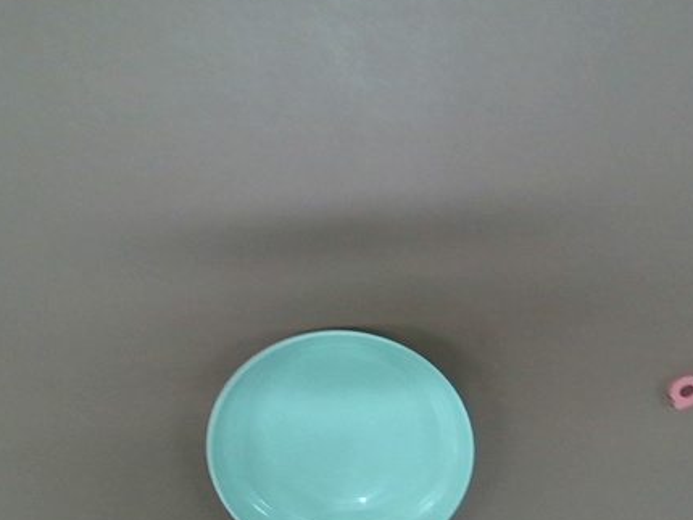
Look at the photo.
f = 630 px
What's the distance to the green plate at [339, 446] from the camera position? (in cm) Leave out the unit. Answer: 47.6
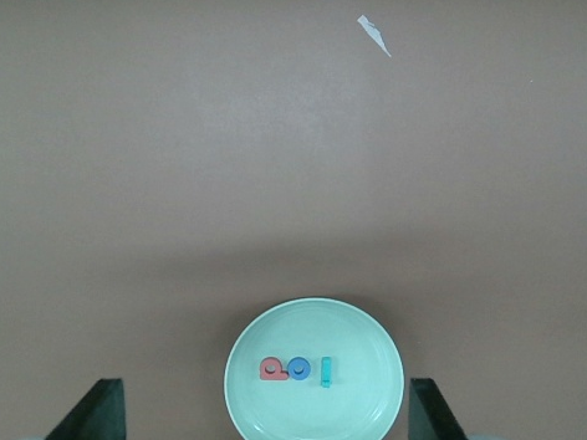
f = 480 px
What's the distance to the surface at [414, 296] from the camera position? (in cm) Leave out the unit. Answer: 55.1
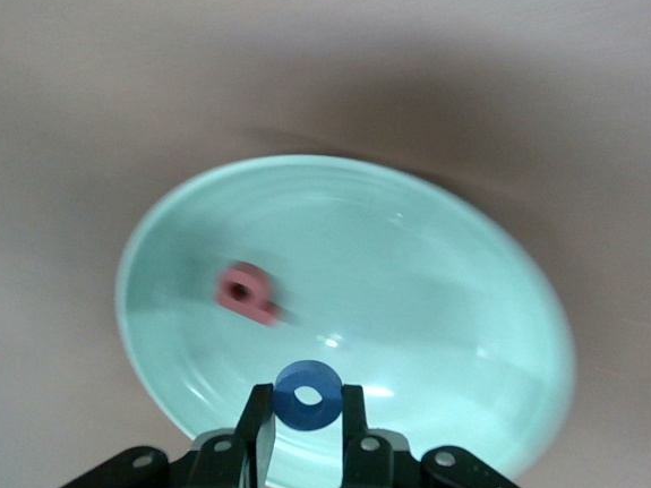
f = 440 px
What's the distance to the surface at [208, 41] from the camera position? (in cm) Leave out the unit. Answer: 16.4
